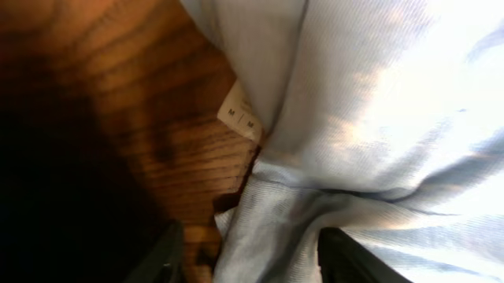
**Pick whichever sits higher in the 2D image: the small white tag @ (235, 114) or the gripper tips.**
the small white tag @ (235, 114)

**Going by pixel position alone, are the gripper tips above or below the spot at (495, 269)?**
above

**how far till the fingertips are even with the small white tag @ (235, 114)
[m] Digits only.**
0.03

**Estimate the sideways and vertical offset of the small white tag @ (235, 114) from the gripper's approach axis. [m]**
left 0.01, then up 0.04

